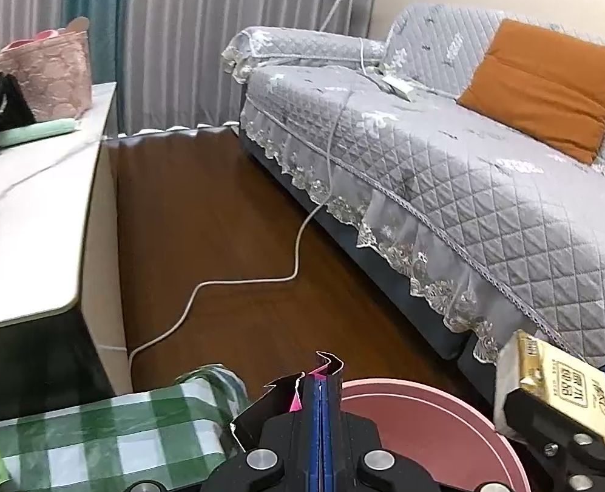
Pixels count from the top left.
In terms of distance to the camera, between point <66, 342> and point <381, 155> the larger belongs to point <381, 155>.
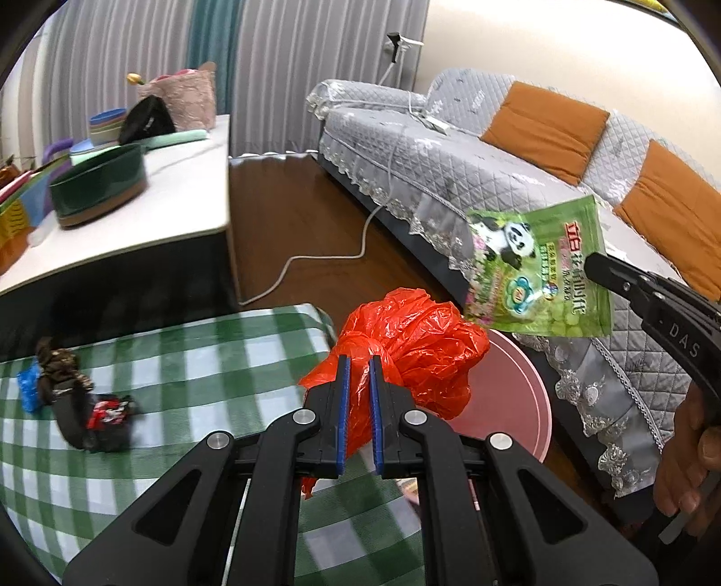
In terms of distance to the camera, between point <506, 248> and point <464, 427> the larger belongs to point <464, 427>.
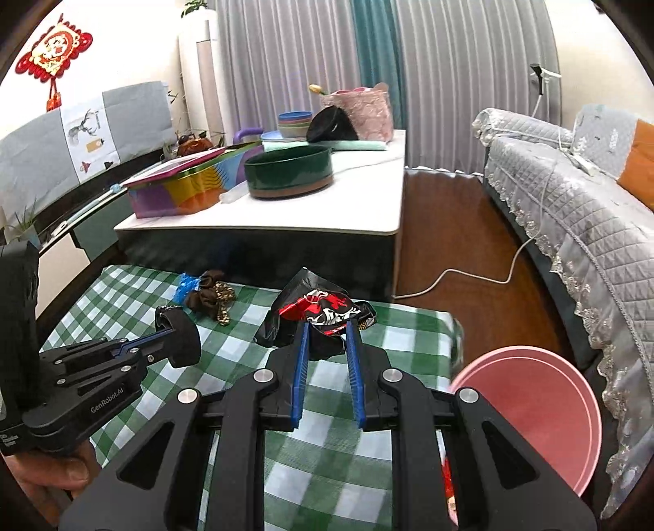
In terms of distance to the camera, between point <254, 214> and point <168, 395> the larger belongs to point <254, 214>.
